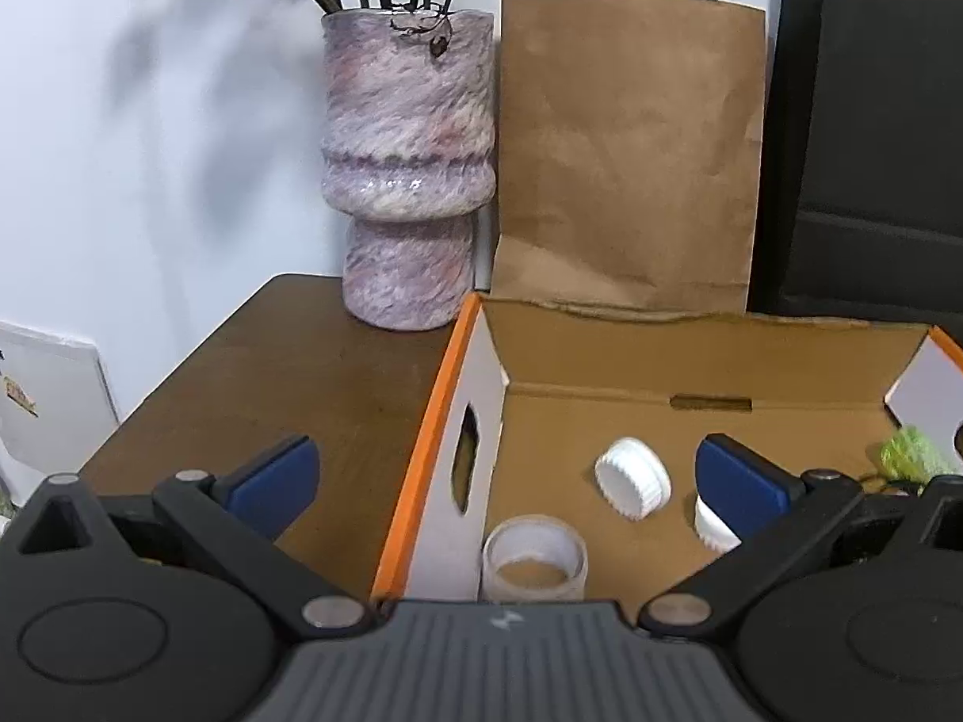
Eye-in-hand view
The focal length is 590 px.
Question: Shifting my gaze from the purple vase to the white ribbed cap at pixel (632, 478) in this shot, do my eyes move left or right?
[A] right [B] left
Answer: [A] right

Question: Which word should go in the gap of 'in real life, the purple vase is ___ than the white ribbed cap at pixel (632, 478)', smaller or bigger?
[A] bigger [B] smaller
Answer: [A] bigger

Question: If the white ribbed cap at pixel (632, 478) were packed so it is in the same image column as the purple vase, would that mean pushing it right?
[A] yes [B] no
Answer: [B] no

